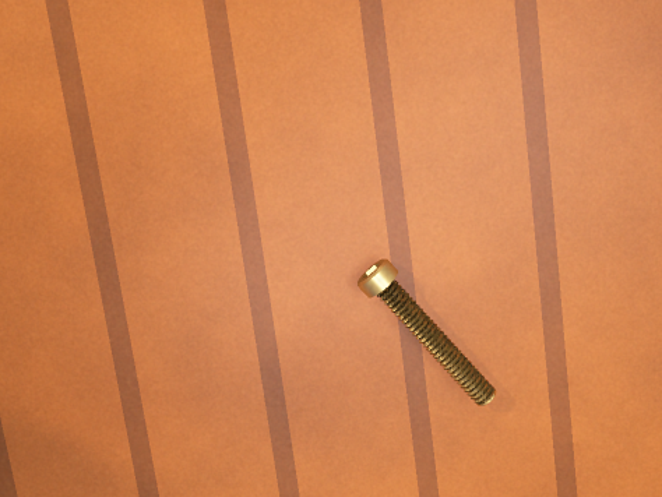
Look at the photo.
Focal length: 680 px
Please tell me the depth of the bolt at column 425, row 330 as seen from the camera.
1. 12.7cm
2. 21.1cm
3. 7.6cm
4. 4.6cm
2

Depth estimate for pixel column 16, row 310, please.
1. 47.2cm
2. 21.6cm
2

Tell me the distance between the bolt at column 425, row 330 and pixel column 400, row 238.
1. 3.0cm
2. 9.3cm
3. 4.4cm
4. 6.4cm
1

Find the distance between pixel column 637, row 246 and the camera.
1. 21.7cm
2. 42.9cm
1

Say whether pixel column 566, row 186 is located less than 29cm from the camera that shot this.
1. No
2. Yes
2

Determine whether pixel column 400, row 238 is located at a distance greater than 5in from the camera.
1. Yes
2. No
1

